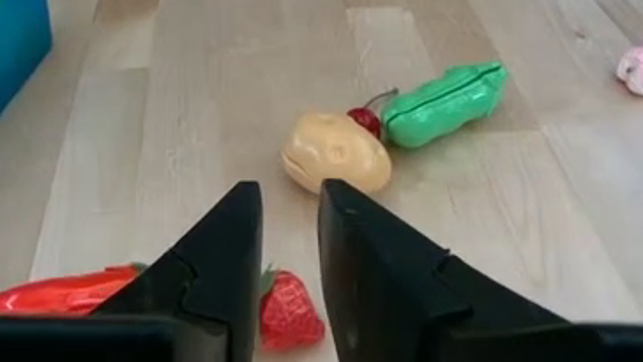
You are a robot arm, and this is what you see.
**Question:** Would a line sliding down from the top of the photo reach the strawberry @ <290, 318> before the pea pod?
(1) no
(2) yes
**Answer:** (1) no

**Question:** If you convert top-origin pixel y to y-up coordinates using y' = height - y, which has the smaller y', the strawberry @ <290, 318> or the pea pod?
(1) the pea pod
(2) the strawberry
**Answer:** (2) the strawberry

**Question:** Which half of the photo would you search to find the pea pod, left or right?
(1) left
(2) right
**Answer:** (2) right

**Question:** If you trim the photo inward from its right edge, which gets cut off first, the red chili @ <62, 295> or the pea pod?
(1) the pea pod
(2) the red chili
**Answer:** (1) the pea pod

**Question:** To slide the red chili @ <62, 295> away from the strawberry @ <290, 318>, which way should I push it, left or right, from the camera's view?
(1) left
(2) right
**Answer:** (1) left

